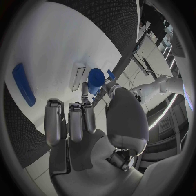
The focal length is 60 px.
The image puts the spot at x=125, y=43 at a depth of 17 centimetres.
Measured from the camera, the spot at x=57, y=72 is 7 centimetres away.
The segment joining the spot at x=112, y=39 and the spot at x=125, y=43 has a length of 12 centimetres.
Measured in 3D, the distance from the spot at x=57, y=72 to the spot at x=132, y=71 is 146 centimetres.
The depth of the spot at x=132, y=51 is 39 centimetres.
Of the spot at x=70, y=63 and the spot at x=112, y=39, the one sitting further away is the spot at x=112, y=39.
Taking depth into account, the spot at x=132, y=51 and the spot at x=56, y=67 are 61 centimetres apart.
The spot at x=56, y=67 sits 7 centimetres from the camera.
